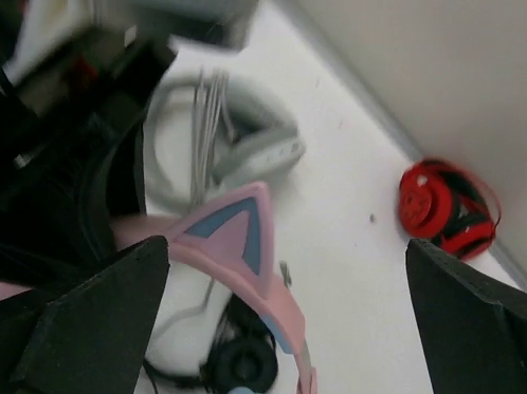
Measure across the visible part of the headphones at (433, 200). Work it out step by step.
Real size ≈ 14.9 cm
Opposite edges: (400, 185), (495, 229)
Size in the image = √((495 − 400)² + (229 − 185)²) = 105 px
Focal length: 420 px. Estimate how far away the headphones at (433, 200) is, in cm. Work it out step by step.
Distance from the camera = focal length × real size / size in the image = 420 × 14.9 / 105 = 59.6 cm
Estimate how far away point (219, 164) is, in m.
0.472
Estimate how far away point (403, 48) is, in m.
0.661
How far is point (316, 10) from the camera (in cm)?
73.8
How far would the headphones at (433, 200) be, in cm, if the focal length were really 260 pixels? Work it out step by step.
Distance from the camera = focal length × real size / size in the image = 260 × 14.9 / 105 = 36.9 cm
